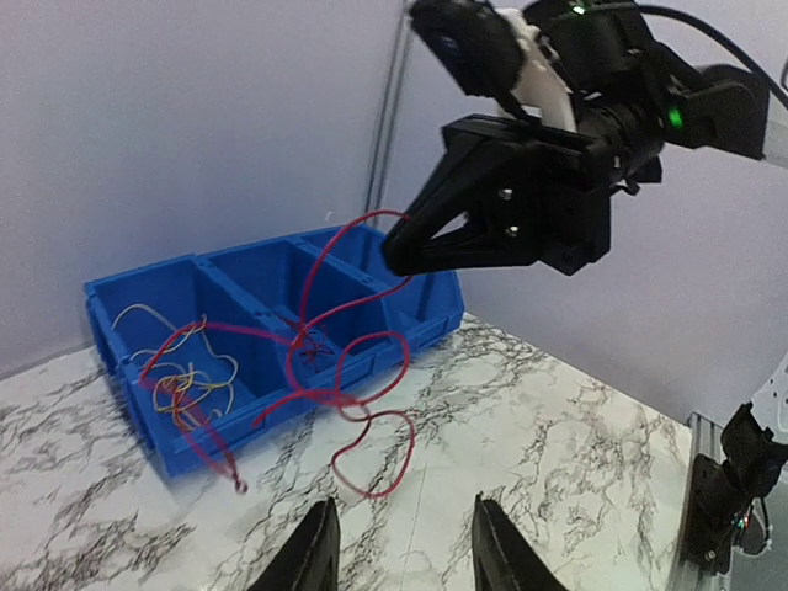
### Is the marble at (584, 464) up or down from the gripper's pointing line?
down

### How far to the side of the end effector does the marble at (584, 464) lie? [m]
right by 0.217

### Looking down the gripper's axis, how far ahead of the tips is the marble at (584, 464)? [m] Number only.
0.260

